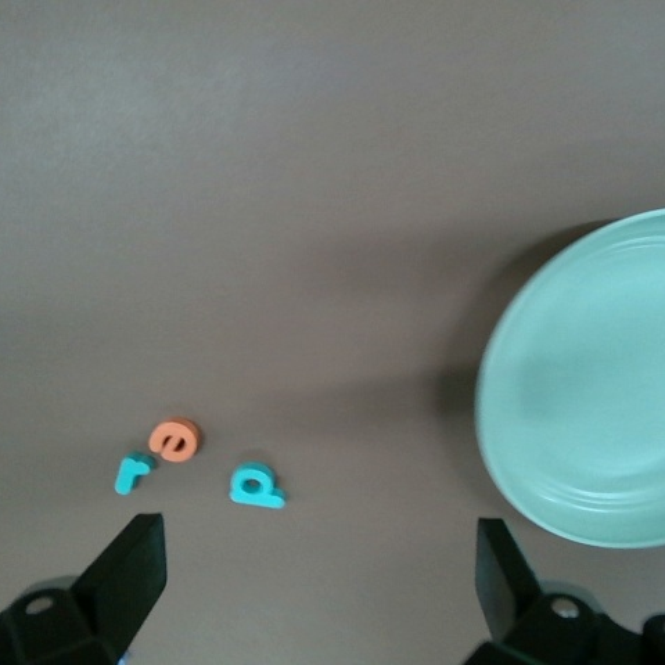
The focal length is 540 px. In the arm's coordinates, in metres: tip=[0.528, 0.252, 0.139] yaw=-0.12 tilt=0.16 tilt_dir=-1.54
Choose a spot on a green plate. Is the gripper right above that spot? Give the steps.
Green plate: pixel (639, 384)
Spot straight below the gripper: (332, 371)
Error right in the image ≈ 0.178 m
Error up in the image ≈ -0.011 m
Image right, in the arm's axes = (cos(yaw), sin(yaw)) = (cos(-0.12), sin(-0.12)) = (0.993, -0.120)
Image up, in the arm's axes = (-sin(yaw), cos(yaw)) = (0.120, 0.993)
Move = error right × image right + error up × image up = 0.178 × (0.993, -0.120) + (-0.011) × (0.120, 0.993) = (0.175, -0.032) m
Target = tip + move = (0.528, 0.252) + (0.175, -0.032) = (0.703, 0.220) m
Distance to move = √(0.175² + (-0.032)²) = 0.178 m
Lined up (within 0.02 m)? 0.178 ≥ 0.02, so no
